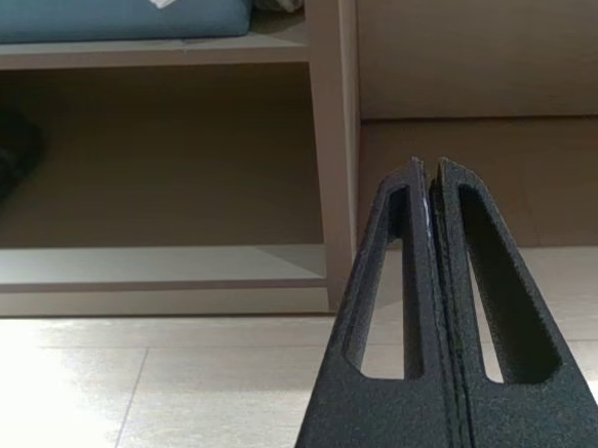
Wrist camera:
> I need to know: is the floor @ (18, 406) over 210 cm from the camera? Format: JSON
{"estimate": false}
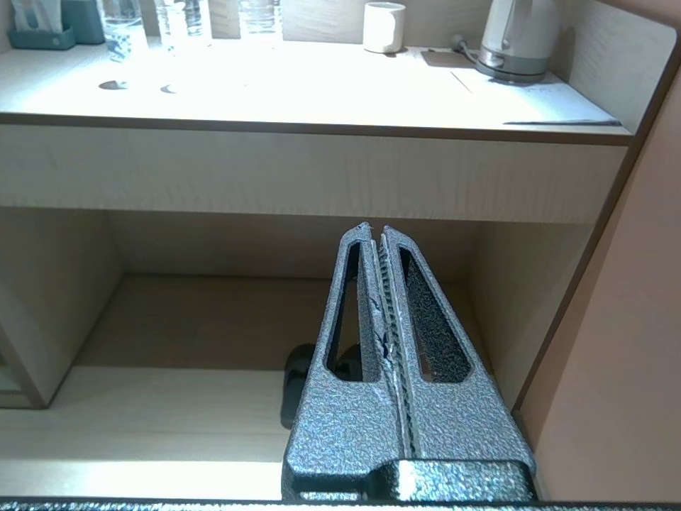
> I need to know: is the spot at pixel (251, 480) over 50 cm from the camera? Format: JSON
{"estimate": true}
